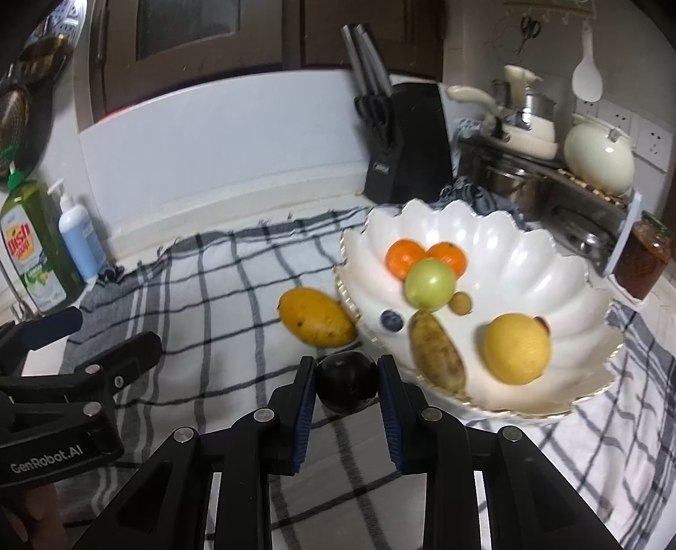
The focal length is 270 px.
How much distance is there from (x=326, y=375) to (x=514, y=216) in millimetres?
480

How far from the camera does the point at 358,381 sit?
4.14 inches

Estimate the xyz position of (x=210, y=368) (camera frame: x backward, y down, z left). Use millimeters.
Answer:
(-215, 82, 115)

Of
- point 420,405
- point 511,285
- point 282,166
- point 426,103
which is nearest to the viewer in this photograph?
point 420,405

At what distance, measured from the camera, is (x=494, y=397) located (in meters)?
0.17

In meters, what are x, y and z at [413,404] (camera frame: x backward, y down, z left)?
(-0.081, 0.043, -0.025)

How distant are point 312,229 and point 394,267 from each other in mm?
167

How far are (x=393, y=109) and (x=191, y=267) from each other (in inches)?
14.52

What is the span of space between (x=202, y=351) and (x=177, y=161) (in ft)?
1.06

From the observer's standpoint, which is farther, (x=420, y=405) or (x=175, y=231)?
(x=175, y=231)

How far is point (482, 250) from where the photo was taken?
1.016 ft

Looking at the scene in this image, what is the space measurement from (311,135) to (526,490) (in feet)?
1.69

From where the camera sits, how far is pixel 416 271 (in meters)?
0.24

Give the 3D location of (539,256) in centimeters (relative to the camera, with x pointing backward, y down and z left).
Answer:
(-26.9, -2.7, -24.7)

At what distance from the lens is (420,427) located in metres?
0.07

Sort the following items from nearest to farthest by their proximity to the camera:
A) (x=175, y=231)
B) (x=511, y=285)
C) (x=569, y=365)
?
(x=569, y=365), (x=511, y=285), (x=175, y=231)

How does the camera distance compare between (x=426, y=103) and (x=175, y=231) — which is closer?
(x=426, y=103)

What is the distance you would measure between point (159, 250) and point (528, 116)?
27.68 inches

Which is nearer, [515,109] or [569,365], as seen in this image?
[569,365]

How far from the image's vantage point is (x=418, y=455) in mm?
60

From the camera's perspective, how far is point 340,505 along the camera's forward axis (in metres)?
0.13

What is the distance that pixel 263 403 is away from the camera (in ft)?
0.62

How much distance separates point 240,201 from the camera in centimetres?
44.2
